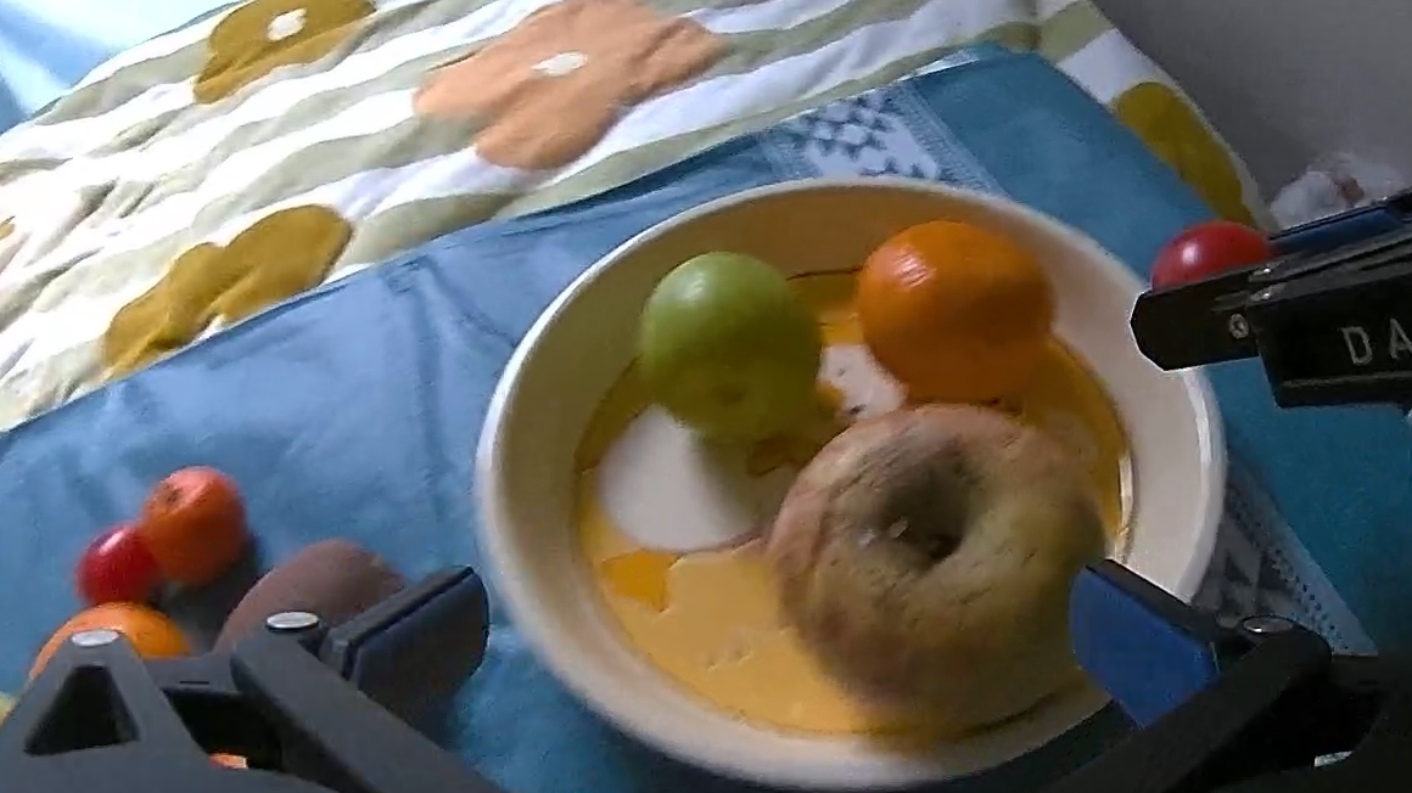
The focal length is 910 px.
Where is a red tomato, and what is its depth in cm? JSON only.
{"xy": [113, 568], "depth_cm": 23.8}
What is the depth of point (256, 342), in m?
0.333
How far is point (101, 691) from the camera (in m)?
0.075
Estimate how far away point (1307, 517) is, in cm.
23.7
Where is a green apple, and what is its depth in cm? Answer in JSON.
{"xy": [729, 343], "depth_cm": 24.3}
